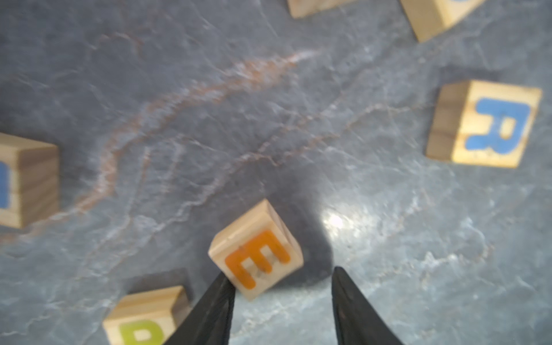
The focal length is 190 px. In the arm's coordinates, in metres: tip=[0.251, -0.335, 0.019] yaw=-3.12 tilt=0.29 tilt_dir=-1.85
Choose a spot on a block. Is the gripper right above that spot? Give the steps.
Block: at (486, 114)
Where the gripper would land: (276, 273)
Gap right in the picture ≈ 0.080 m
Gap up in the picture ≈ 0.072 m
Picture right, in the arm's axes = (cos(yaw), sin(yaw)) = (cos(-3.12), sin(-3.12)) = (-1.000, -0.022)
Picture up, in the arm's axes = (-sin(yaw), cos(yaw)) = (0.022, -1.000)
Move = gap right · picture right + gap up · picture up = 0.080 · (-1.000, -0.022) + 0.072 · (0.022, -1.000) = (-0.078, -0.074) m
New position = tip + move = (0.251, -0.335) + (-0.078, -0.074) = (0.173, -0.409) m
Distance to move = √((-0.078)² + (-0.074)²) = 0.108 m
Lined up (within 0.02 m)? 0.108 ≥ 0.02, so no
